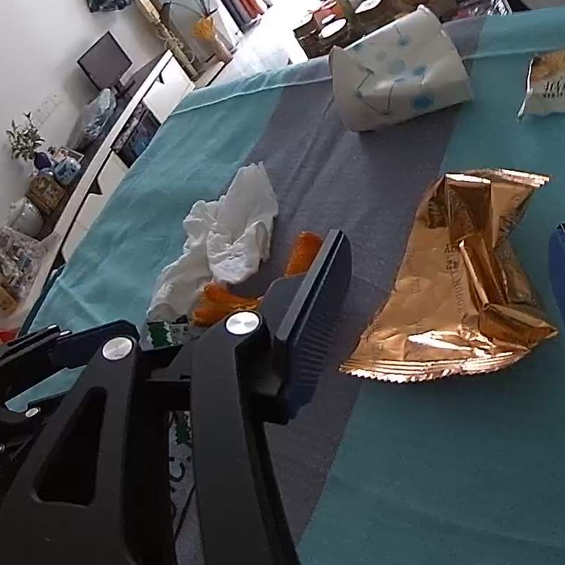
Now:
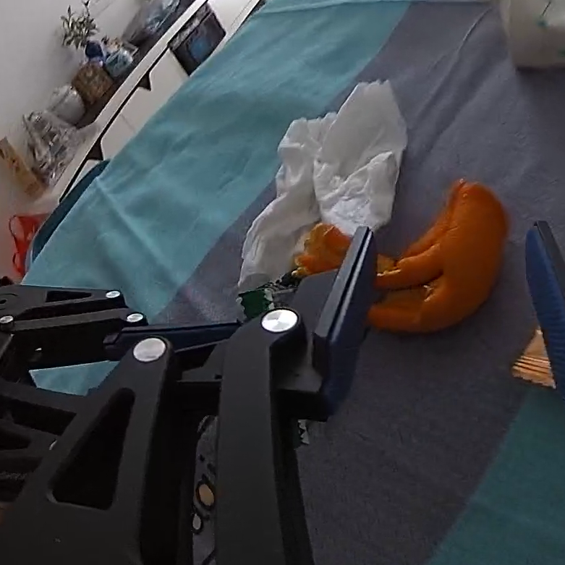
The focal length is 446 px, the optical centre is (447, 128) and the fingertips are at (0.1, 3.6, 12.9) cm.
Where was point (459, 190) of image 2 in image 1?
[297, 241]
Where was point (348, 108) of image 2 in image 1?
[233, 190]
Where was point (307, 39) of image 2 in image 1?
[210, 133]
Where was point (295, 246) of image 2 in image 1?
[196, 290]
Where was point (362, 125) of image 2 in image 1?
[243, 201]
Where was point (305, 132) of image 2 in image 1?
[204, 210]
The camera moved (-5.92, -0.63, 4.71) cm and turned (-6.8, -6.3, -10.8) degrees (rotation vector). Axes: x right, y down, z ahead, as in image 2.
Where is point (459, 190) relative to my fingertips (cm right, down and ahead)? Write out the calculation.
Match in image 1: (297, 241)
Lens distortion: too large to triangulate
Depth by eye ≈ 16.2 cm
Right of the camera = (x − centre x) × depth ÷ focal length = (459 − 447) × 16.2 ÷ 446 = 0.4 cm
Down from the camera = (y − centre y) × depth ÷ focal length = (190 − 128) × 16.2 ÷ 446 = 2.3 cm
Offset = (right, down, depth) − fingertips = (0.4, 2.3, 16.2) − (0.1, 3.6, 12.9) = (0.3, -1.3, 3.3) cm
Between the fingers? no
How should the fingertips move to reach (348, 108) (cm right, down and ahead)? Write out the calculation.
Match in image 1: (233, 190)
Lens distortion: too large to triangulate
Depth by eye ≈ 21.9 cm
Right of the camera = (x − centre x) × depth ÷ focal length = (348 − 447) × 21.9 ÷ 446 = -4.9 cm
Down from the camera = (y − centre y) × depth ÷ focal length = (108 − 128) × 21.9 ÷ 446 = -1.0 cm
Offset = (right, down, depth) − fingertips = (-4.9, -1.0, 21.9) − (0.1, 3.6, 12.9) = (-5.0, -4.6, 9.0) cm
Between the fingers? no
